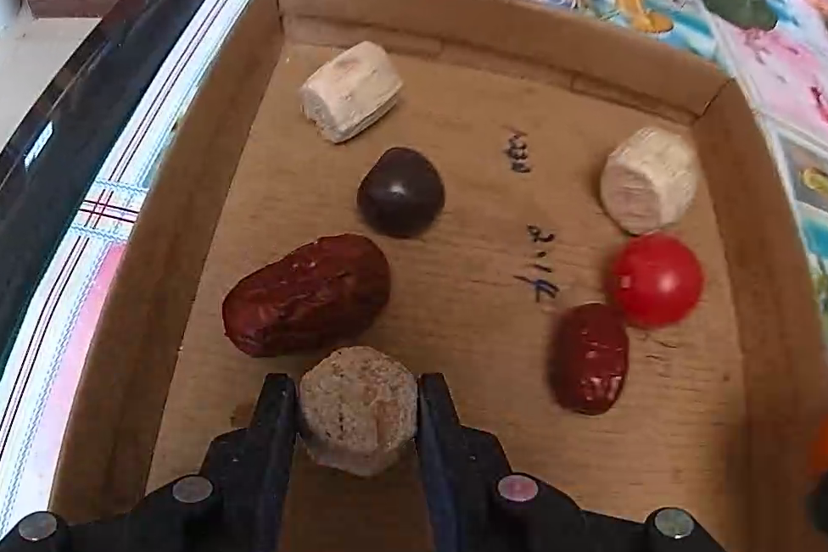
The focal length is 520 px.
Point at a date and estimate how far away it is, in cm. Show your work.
Position in the image: (317, 295)
Edge pixels: (224, 327), (389, 268)
Apparent size = sqrt((389 - 224)^2 + (327 - 268)^2) = 175 px
Actual size: about 4.5 cm
Distance = focal length * actual size / apparent size = 520 * 4.5 / 175 = 13.4 cm
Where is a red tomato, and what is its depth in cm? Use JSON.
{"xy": [657, 276], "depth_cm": 13.6}
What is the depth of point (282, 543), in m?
0.118
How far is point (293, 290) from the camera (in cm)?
12.7
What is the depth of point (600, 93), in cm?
20.5
